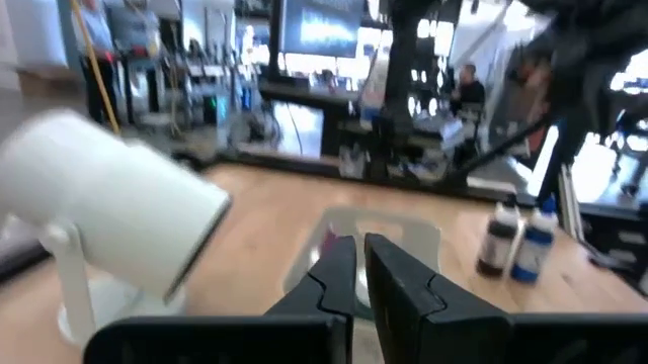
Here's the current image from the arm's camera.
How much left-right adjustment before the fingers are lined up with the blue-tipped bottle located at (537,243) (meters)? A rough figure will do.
0.25 m to the right
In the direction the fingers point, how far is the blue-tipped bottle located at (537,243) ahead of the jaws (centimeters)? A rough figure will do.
26 cm
